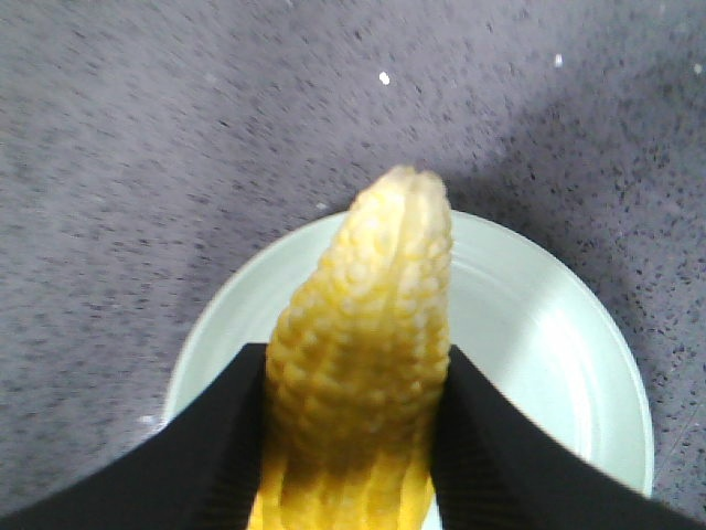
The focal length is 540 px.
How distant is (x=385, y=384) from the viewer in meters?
0.097

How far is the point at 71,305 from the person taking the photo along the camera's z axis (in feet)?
0.862

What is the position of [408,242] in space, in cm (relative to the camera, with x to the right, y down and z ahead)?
(0.9, -0.1, 9.8)

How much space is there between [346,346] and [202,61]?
215 mm

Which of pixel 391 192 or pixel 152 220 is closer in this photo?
pixel 391 192

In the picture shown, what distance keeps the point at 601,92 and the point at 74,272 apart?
26.2 centimetres

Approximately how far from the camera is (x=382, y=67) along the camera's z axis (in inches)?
10.32

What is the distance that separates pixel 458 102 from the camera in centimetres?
25.8

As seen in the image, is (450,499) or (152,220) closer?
(450,499)

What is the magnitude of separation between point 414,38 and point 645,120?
0.113 m

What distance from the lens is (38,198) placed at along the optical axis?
0.875 ft

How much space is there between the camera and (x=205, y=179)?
0.263 metres

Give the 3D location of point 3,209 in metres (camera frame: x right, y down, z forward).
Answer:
(-0.171, -0.019, 0.268)

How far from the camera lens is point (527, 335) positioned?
23.9 cm

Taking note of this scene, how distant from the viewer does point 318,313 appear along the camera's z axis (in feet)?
0.327

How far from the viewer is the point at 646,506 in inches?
2.66

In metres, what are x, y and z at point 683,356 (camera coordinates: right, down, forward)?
(0.141, 0.046, 0.239)

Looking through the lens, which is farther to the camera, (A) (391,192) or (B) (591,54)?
(B) (591,54)

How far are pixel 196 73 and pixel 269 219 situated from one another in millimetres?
81

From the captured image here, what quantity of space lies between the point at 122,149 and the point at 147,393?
4.59 inches
